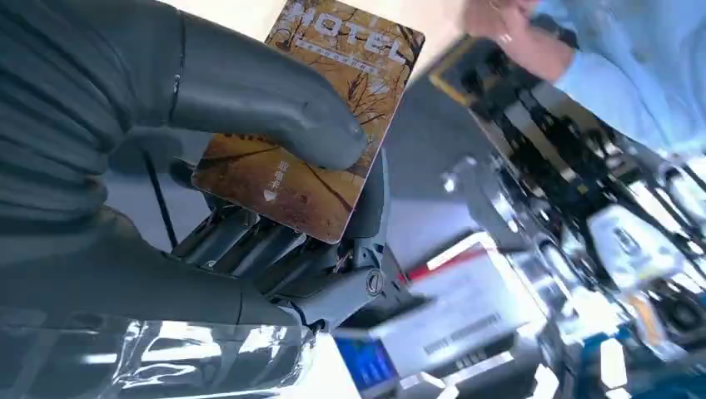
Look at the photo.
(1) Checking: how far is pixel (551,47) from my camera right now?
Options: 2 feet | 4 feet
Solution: 2 feet
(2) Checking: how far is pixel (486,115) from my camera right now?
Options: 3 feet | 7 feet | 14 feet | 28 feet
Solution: 7 feet
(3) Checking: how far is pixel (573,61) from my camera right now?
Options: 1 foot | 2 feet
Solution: 2 feet
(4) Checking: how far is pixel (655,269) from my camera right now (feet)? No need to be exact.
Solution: 5 feet
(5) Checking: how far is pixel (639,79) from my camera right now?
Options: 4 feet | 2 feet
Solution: 2 feet
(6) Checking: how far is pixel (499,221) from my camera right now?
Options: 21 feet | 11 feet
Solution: 11 feet
